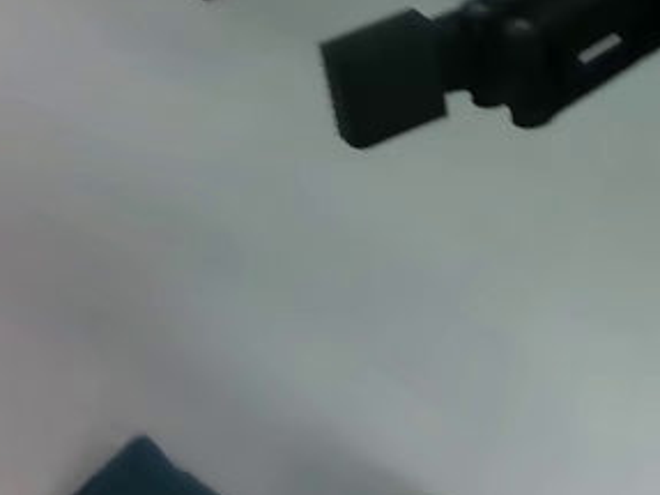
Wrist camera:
Operator: What depth does the camera see the point at (247, 229) at? A rough figure will do. Answer in a sentence.
Robot: The z-distance from the camera to the point at (247, 229) is 45 cm.
Operator: Find the distance between the point at (548, 360) and the camera. A rough figure will do. Answer in a sentence.
Robot: In camera coordinates, the point at (548, 360) has a depth of 46 cm.
Operator: How far back from the lens is the point at (300, 413)? A rough figure will do. Answer in a sentence.
Robot: The photo places the point at (300, 413) at a depth of 42 cm.
